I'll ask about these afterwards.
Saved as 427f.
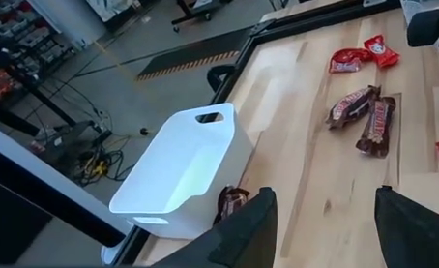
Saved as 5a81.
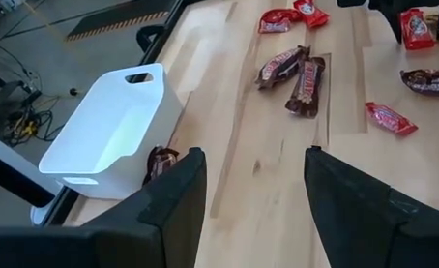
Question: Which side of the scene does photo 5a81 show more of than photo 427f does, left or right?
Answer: right

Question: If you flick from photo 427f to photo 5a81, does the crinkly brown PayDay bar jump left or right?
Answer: left

